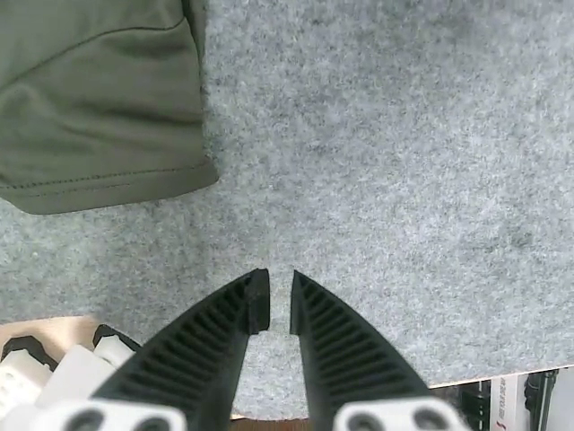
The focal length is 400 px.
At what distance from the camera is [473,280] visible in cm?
25.0

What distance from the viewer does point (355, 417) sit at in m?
0.074

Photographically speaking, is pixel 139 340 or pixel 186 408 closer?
pixel 186 408

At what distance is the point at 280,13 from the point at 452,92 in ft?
0.315

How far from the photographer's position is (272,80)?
0.664ft

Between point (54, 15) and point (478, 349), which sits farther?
point (478, 349)

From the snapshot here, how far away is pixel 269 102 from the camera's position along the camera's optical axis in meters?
0.206

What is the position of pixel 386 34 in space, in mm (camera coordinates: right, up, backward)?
(44, 89, -199)

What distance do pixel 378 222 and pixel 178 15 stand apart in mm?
147

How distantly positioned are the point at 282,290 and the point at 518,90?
0.554ft

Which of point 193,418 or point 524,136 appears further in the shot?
point 524,136

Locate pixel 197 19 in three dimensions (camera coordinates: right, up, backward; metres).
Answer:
(-0.046, 0.092, -0.190)

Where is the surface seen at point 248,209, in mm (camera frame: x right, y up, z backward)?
(-26, 3, -223)

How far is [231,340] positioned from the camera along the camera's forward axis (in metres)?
0.101

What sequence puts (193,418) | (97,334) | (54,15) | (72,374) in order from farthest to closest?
(97,334)
(72,374)
(54,15)
(193,418)

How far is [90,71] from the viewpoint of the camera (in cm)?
19.5

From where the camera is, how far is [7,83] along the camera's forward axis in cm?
19.3

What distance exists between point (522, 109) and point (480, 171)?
1.49 inches

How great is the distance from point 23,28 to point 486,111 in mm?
231

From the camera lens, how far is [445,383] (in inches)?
10.89

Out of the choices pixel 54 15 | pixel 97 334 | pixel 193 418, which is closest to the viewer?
pixel 193 418

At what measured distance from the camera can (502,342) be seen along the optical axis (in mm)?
268

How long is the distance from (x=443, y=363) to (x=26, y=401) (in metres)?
0.257
